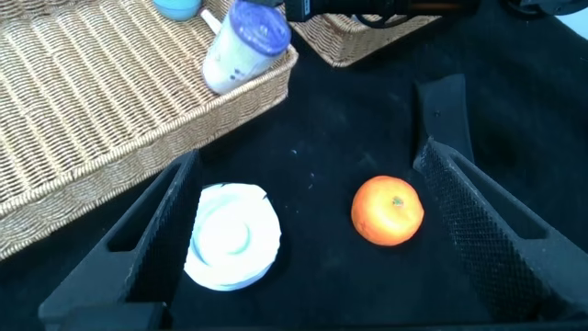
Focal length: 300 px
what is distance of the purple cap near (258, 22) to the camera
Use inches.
11.5 inches or so.
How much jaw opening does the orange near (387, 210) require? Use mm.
71 millimetres or so.
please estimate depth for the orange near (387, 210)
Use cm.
Its depth is about 30.3 centimetres.
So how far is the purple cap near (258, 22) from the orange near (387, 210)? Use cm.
Approximately 22.8 centimetres.
